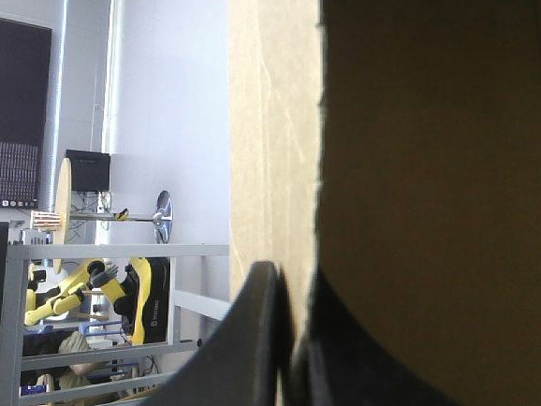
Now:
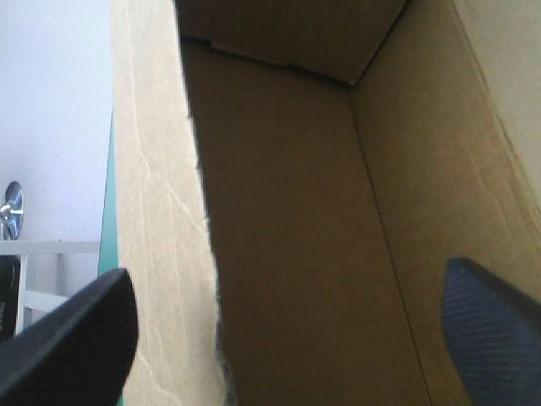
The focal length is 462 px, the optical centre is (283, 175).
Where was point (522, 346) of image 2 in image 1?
on the gripper
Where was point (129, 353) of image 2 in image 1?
on the gripper
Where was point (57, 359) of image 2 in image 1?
on the gripper
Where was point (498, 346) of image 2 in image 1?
on the gripper
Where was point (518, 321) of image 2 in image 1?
on the gripper
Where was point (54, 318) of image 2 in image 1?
on the gripper
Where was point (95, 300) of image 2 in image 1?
on the gripper
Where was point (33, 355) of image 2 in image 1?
on the gripper
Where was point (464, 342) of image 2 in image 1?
on the gripper
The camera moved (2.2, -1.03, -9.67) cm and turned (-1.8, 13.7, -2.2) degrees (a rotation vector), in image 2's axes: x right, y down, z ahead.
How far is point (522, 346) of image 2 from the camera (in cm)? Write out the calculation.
Same point in image 1: it moves with the camera, so can't triangulate
Depth by eye ~ 8.4 cm
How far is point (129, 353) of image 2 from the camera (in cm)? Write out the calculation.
Same point in image 1: it moves with the camera, so can't triangulate
Depth by eye ~ 11.5 cm
